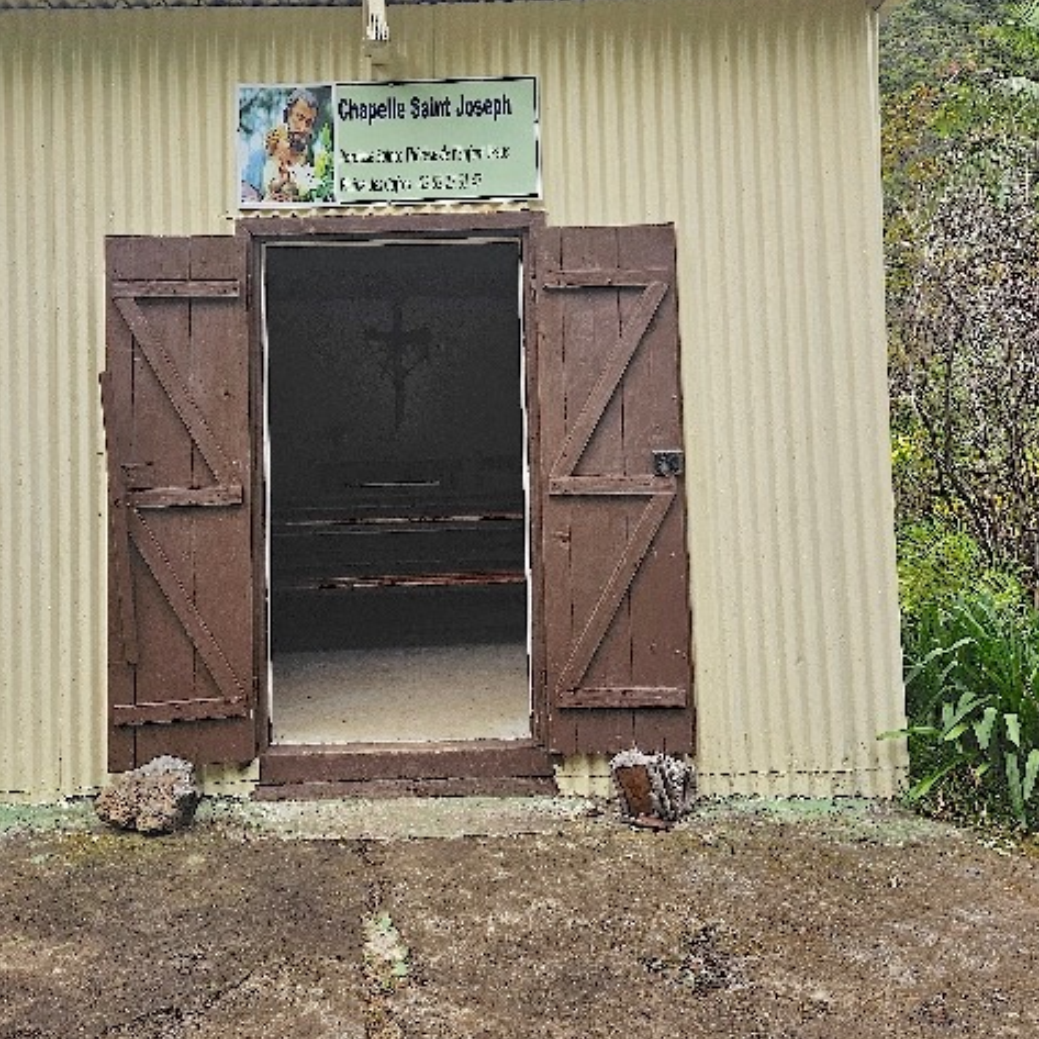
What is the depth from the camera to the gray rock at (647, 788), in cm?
483.6
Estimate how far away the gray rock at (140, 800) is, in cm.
481.2
